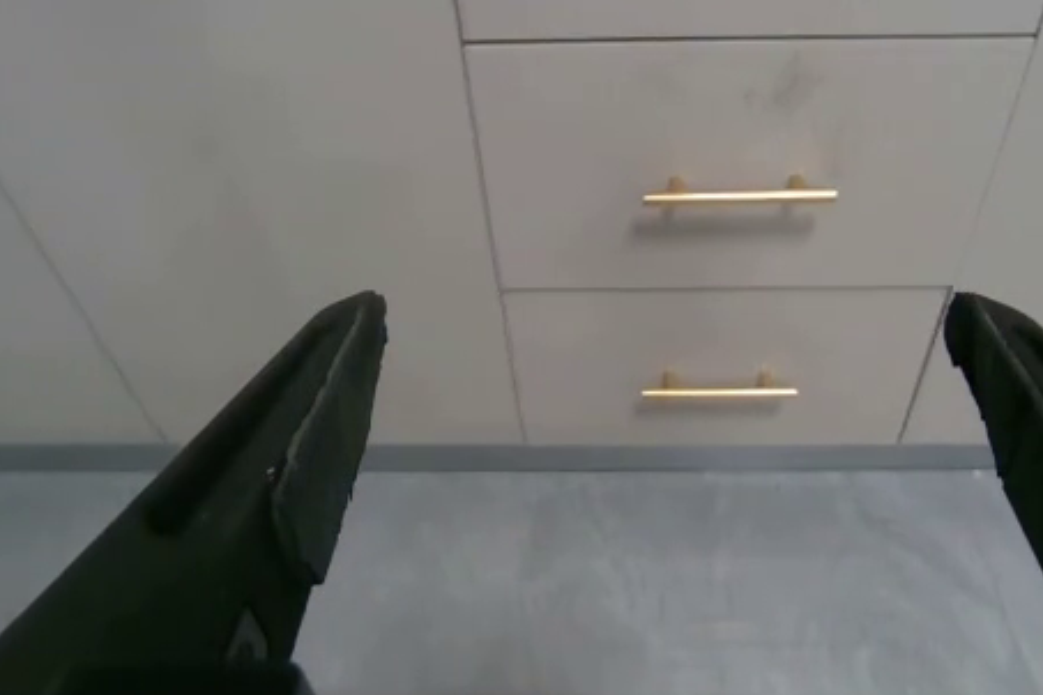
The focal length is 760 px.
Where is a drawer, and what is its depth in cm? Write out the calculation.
Pixel: (873, 116)
Edges: (484, 163), (991, 163)
Size in the image = 991 − 484 = 507 px
Actual size ≈ 41.7 cm
Depth = focal length × actual size ÷ size in the image = 760 × 41.7 ÷ 507 = 62.5 cm
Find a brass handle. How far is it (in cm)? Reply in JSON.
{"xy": [668, 196], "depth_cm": 62.9}
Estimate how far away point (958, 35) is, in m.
0.546
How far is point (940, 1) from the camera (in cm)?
52.8
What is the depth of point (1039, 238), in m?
0.669
